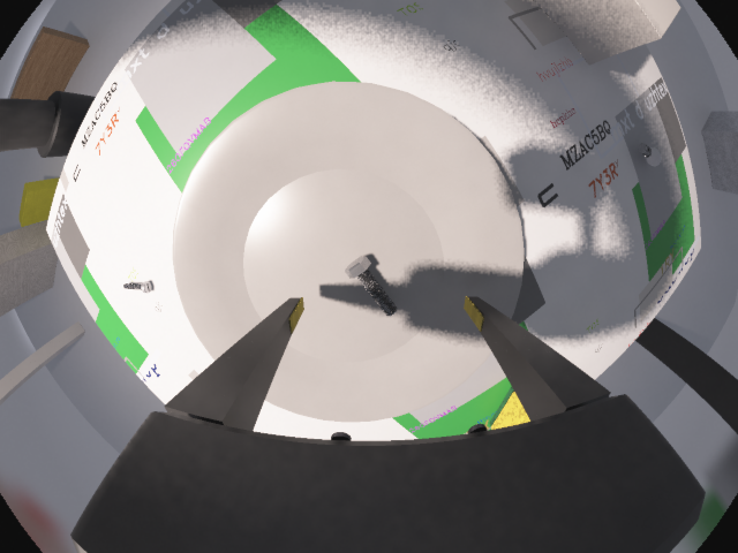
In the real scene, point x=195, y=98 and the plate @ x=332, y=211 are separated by 152 mm, point to point.
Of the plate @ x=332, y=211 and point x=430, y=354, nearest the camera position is the plate @ x=332, y=211.
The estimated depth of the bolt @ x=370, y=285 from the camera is 179 mm.
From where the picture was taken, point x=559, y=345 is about 218 mm away.
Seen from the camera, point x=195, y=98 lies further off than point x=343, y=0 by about 23 mm.
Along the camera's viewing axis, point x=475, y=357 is 193 mm out.
